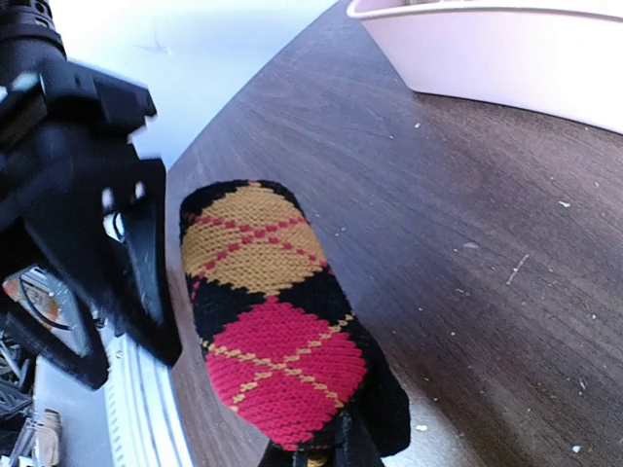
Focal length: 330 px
[INFO] the surface at column 481, row 265 observed depth: 15 cm
[INFO] farther one between the surface at column 359, row 259 and the surface at column 584, row 177: the surface at column 359, row 259
[INFO] farthest of the surface at column 426, row 53 and the surface at column 108, row 109: the surface at column 426, row 53
[INFO] lens-to-surface at column 179, row 400 distance: 23 cm
[INFO] the surface at column 570, row 291 camera depth: 12 cm
[INFO] the surface at column 481, row 265–the surface at column 426, row 53 distance: 14 cm
[INFO] estimated 3D distance, the surface at column 108, row 109 to the surface at column 584, row 177: 21 cm
[INFO] the surface at column 179, row 400 → the surface at column 359, row 259 length: 19 cm
